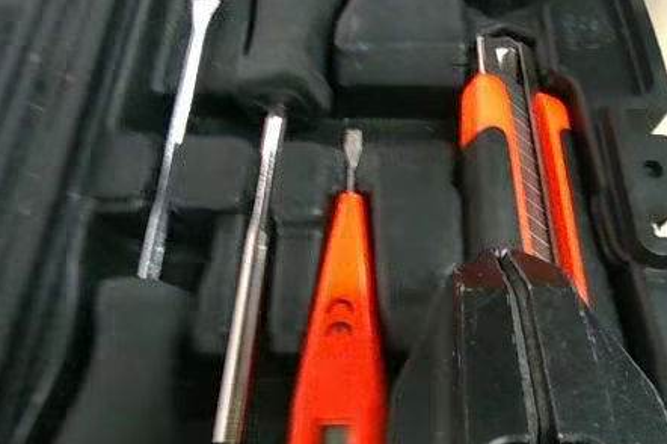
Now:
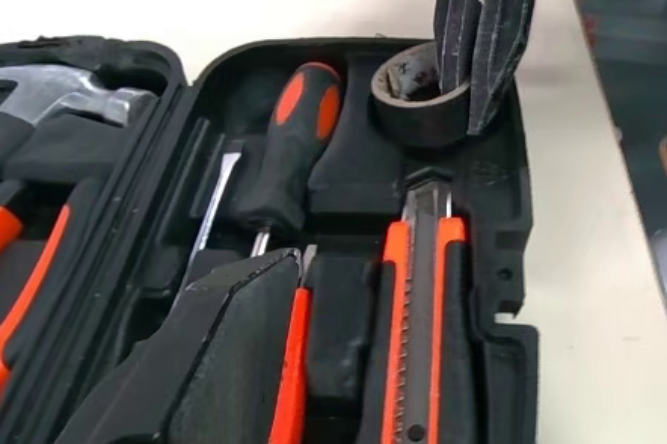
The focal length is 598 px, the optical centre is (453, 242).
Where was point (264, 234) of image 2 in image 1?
[277, 116]
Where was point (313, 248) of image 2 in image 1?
[356, 135]
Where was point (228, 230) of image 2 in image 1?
[214, 110]
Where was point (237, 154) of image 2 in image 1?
[215, 0]
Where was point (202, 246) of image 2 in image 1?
[183, 135]
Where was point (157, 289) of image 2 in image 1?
[121, 198]
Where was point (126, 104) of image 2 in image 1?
out of view
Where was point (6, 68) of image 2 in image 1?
out of view
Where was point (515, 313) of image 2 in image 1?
out of view
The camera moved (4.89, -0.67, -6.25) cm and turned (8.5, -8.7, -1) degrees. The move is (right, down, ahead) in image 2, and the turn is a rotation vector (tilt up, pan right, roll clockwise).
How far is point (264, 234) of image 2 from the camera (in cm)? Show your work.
In image 1: (277, 116)
Lens distortion: small
With the camera's turn undone = (277, 116) rotated by (-8.5, 8.7, 1) degrees = (376, 207)
Disparity in x = 376 - 264 = 112 px
Pixels from centre = 376 - 453 = -77 px
Depth = (focal length × move right - pixels from centre × move ahead) / disparity = (598 × 4.89 - (-77) × (-6.25)) / 112 = (2924.22 - 481.25) / 112 = 2442.97 / 112 = 21.8 cm
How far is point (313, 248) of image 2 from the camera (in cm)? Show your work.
In image 1: (356, 135)
Lens distortion: small
With the camera's turn undone = (356, 135) rotated by (-8.5, 8.7, 1) degrees = (450, 225)
Disparity in x = 450 - 313 = 137 px
Pixels from centre = 450 - 453 = -3 px
Depth = (focal length × move right - pixels from centre × move ahead) / disparity = (598 × 4.89 - (-3) × (-6.25)) / 137 = (2924.22 - 18.75) / 137 = 2905.47 / 137 = 21.2 cm
